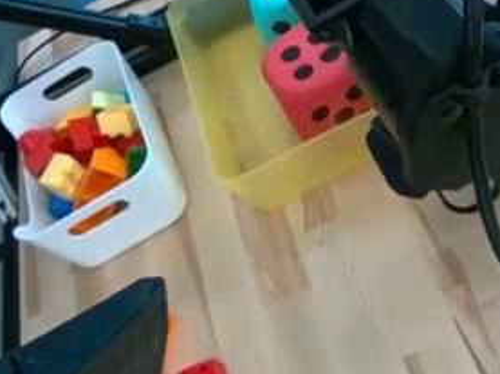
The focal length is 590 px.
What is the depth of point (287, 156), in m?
0.454
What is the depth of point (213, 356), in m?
0.463
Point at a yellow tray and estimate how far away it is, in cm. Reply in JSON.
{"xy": [271, 167], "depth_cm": 46.1}
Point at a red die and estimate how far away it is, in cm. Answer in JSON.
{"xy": [307, 74], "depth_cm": 46.1}
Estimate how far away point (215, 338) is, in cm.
47.1
